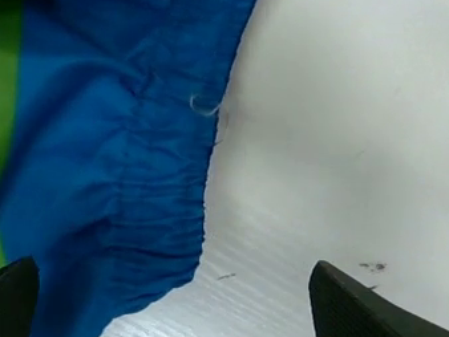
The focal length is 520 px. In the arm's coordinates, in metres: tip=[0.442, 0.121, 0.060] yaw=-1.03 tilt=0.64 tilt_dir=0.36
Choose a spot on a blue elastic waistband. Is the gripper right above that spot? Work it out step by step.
Blue elastic waistband: at (142, 182)
Spot straight below the gripper: (162, 232)
Offset right in the picture ≈ -0.007 m
Offset up in the picture ≈ 0.018 m
Picture right, in the arm's axes = (cos(yaw), sin(yaw)) = (cos(-1.03), sin(-1.03)) = (0.515, -0.857)
Picture up, in the arm's axes = (-sin(yaw), cos(yaw)) = (0.857, 0.515)
Move = offset right · picture right + offset up · picture up = -0.007 · (0.515, -0.857) + 0.018 · (0.857, 0.515) = (0.012, 0.015) m
Goal = tip + move = (0.442, 0.121) + (0.012, 0.015) = (0.454, 0.136) m
Distance to move = √(0.012² + 0.015²) = 0.019 m
Lined up (within 0.02 m)? 0.019 < 0.02, so yes
